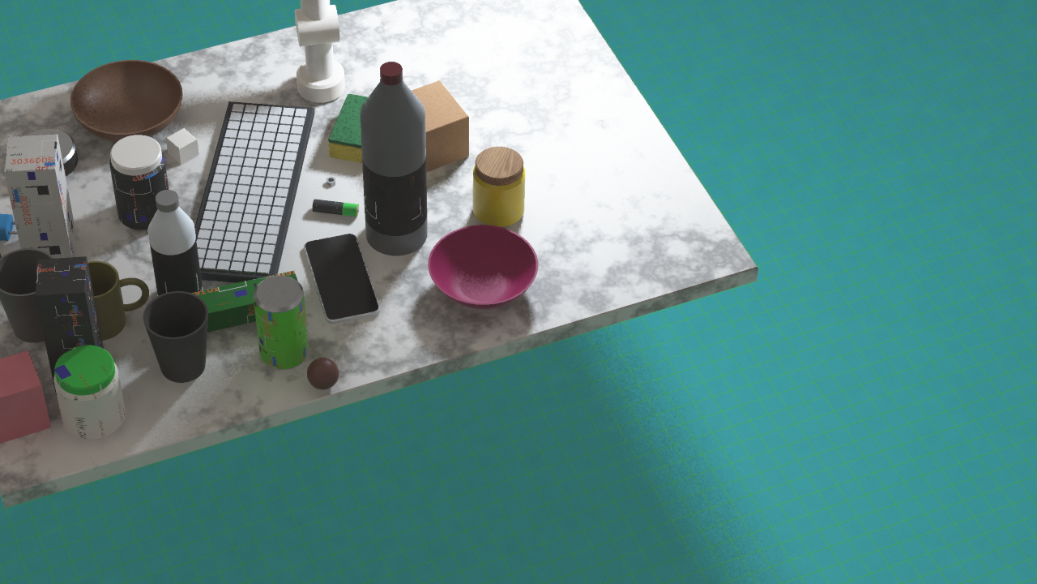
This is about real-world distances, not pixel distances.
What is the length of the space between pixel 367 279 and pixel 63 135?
20.58 inches

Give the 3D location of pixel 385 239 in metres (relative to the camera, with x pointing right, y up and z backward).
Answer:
(-0.187, 0.073, -3.078)

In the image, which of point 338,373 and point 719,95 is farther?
point 719,95

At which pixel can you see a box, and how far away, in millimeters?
(66,306), 2789 millimeters

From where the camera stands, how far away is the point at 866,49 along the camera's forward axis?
4.74 metres

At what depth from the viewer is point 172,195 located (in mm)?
2901

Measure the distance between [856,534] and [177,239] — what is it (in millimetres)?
1487

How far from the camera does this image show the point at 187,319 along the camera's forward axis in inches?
115.48

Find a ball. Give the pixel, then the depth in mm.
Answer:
[322, 373], 2897 mm

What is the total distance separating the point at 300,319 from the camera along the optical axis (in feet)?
9.50

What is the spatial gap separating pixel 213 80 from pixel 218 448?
865 mm

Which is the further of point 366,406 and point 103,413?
point 366,406

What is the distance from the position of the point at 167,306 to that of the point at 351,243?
0.31 metres

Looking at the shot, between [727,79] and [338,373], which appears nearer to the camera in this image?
[338,373]

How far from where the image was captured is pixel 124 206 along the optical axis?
3090mm

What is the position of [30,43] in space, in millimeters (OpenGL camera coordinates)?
(-1049, 534, -4706)

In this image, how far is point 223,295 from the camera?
9.811 feet

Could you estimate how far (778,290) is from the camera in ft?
13.94

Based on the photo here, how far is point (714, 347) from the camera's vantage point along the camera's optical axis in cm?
414.5
